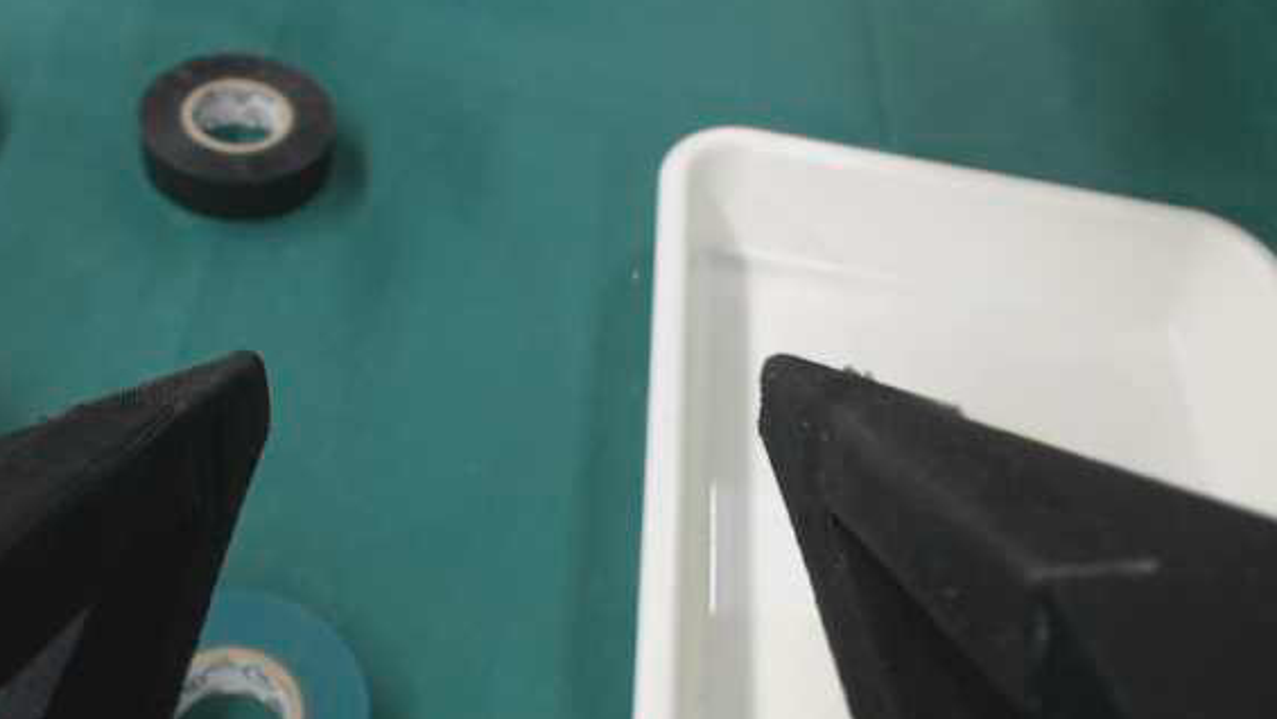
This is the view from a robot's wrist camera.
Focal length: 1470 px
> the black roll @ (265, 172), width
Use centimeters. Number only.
6.2
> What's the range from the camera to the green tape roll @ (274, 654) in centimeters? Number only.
37.1
